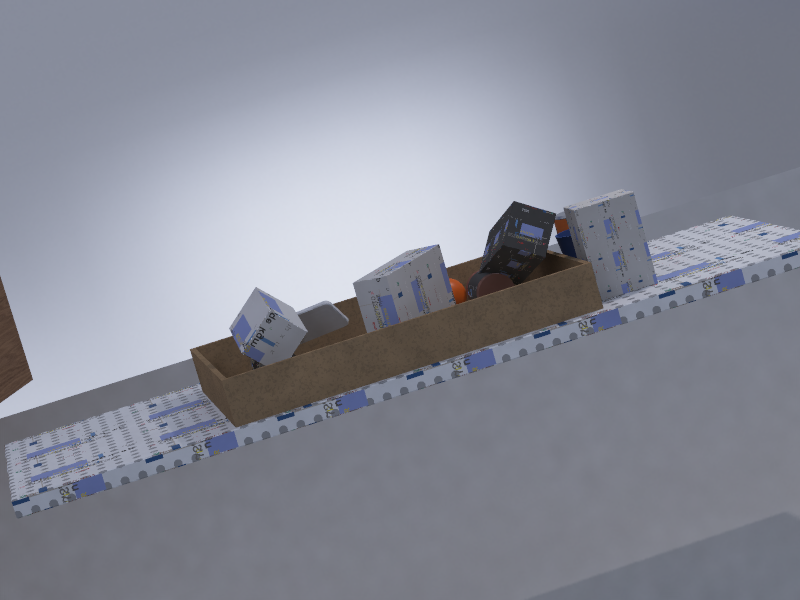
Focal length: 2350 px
**Question:** What's the camera's distance to the spot at (353, 321) (metres)?
**Answer:** 3.96 m.

**Question:** What's the camera's distance to the spot at (19, 553) (metres)?
**Answer:** 5.96 m.

**Question:** What's the camera's distance to the spot at (572, 483) (metres)?
**Answer:** 5.09 m.

**Question:** What's the camera's distance to the box at (518, 242) (metres)?
**Answer:** 3.70 m.

**Question:** What's the camera's distance to the spot at (655, 456) (metres)?
**Answer:** 5.11 m.

**Question:** What's the camera's distance to the spot at (486, 305) (metres)?
**Answer:** 3.60 m.

**Question:** Quick one: the spot at (596, 218) nearer the lens than the spot at (539, 554)? Write 1 for yes and 0 for no.
**Answer:** 1

**Question:** Calculate the distance from the box at (518, 242) to the spot at (539, 554). (Unit: metres)
**Answer:** 1.11 m.

